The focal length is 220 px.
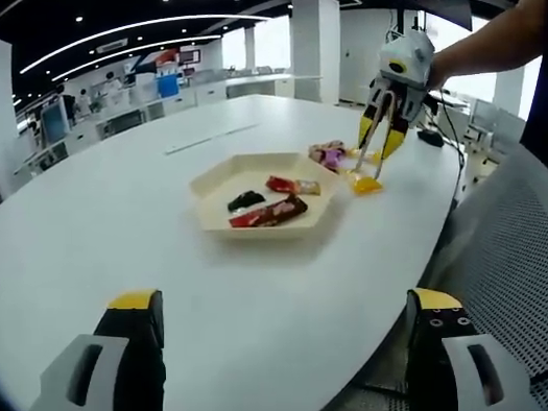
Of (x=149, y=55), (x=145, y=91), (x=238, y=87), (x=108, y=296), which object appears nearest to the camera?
(x=108, y=296)

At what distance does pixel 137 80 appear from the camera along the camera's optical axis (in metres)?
1.79

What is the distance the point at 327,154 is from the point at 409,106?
0.20 meters

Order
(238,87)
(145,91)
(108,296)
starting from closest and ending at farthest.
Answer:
(108,296)
(145,91)
(238,87)

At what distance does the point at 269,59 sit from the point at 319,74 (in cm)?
208.9

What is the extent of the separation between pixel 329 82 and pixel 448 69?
4.08 meters

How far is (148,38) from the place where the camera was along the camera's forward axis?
414.3cm

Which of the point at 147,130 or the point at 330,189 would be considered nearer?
the point at 330,189

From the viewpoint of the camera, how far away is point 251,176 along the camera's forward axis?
0.38 m

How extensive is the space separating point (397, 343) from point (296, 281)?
11.7 cm

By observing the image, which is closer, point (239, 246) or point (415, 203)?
point (239, 246)

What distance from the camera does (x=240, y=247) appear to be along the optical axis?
25.1 cm

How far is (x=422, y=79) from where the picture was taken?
8.64 inches

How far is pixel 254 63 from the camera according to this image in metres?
5.07

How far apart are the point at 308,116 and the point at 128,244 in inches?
27.19

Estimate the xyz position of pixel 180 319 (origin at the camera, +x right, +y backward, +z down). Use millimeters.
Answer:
(-89, -174, 108)

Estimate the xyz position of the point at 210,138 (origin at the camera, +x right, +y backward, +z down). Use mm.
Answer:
(-182, -589, -190)

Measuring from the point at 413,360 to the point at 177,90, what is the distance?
8.801 feet

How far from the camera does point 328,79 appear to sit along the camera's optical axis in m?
3.60

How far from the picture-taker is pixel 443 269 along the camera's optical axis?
0.20 m

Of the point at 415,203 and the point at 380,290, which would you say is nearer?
the point at 380,290

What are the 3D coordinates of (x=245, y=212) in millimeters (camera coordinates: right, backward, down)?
(-37, -292, 9)

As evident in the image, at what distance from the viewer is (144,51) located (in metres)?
4.61
